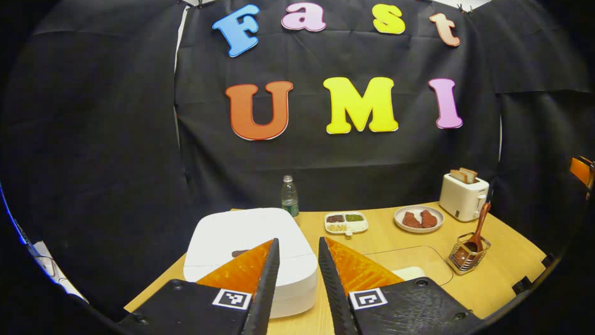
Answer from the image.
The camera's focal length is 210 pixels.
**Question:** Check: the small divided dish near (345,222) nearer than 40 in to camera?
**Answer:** Yes.

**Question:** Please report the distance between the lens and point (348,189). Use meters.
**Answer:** Its depth is about 0.919 m.

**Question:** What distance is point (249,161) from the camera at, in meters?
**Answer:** 0.915 m, roughly.

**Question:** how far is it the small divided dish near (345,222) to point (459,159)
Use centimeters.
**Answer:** About 72.9 cm, straight-line.

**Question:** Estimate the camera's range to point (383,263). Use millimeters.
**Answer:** Approximately 473 mm.

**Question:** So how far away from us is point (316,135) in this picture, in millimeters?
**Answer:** 889 mm or so.

